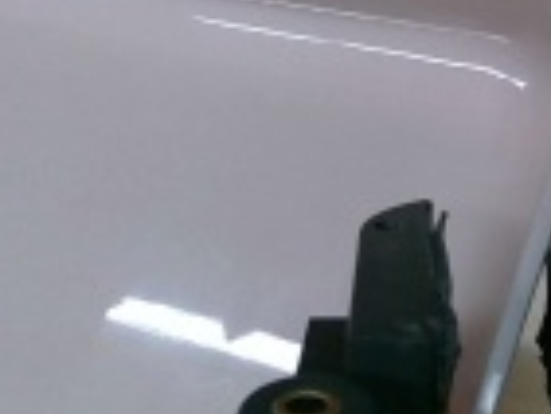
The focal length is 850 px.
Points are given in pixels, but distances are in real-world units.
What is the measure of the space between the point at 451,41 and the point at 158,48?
6.4cm

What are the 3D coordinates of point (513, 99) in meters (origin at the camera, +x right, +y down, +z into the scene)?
(0.046, -0.021, 0.160)

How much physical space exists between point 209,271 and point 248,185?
19 millimetres

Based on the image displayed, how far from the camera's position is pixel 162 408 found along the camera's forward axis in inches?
6.02

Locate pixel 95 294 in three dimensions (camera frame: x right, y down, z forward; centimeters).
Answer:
(-3.4, 1.7, 17.2)

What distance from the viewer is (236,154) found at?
0.571 ft

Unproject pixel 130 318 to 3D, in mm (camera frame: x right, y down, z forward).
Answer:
(-27, 21, 168)

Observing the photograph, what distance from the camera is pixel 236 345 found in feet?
0.504

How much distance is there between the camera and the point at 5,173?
0.189 meters

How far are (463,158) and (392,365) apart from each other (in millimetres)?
88

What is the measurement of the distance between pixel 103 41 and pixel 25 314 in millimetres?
62

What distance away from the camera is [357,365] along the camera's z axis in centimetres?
7.7

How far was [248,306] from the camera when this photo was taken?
0.158 metres

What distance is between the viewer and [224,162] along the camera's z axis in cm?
17.4

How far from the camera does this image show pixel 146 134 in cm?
18.3

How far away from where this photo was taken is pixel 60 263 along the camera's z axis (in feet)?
0.581
